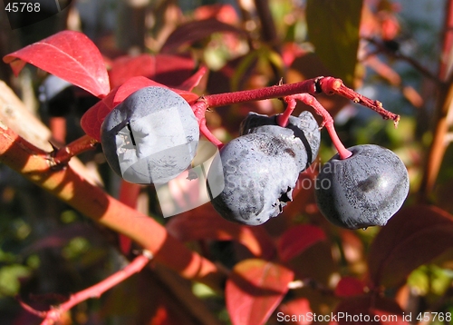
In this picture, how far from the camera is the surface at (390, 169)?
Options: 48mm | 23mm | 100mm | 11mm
100mm
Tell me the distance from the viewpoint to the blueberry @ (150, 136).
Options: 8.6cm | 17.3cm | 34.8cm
8.6cm
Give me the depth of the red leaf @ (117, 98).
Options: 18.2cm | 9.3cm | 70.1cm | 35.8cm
9.3cm
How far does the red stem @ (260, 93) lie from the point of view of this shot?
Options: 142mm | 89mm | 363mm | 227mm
89mm
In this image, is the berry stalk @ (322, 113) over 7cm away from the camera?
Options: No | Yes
Yes
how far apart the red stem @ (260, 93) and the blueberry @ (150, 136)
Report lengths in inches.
0.6in
